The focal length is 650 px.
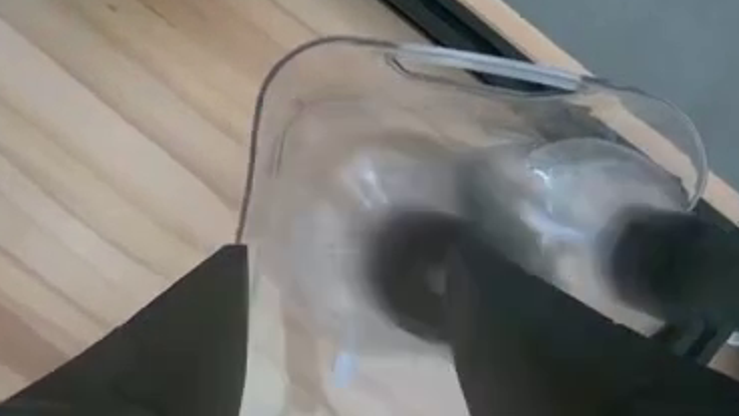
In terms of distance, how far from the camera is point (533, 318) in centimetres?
8.0

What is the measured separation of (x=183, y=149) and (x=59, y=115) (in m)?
0.067

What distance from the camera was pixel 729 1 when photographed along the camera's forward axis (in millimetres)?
1275

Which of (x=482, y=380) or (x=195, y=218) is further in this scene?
(x=195, y=218)

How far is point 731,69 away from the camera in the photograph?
4.217 ft

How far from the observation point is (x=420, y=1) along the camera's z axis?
1.064 feet

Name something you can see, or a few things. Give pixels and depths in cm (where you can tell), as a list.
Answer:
- pump bottle (426, 272)
- clear plastic bin (316, 155)
- pale wooden worktop (55, 137): 31.8 cm

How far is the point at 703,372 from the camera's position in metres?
0.070

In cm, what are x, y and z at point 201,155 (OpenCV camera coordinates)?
(-8.8, -2.7, 33.0)

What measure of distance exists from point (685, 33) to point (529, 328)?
4.468 ft

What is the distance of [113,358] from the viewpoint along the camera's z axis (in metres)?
0.064

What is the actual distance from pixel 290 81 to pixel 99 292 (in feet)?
0.486

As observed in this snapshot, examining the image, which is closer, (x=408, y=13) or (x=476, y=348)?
(x=476, y=348)

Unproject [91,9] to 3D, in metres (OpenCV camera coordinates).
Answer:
(-0.145, -0.103, 0.316)

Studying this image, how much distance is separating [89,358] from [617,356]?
5.4 cm

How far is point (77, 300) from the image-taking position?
326 millimetres

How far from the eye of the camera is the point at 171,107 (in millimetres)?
325

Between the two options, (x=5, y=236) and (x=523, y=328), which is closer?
(x=523, y=328)
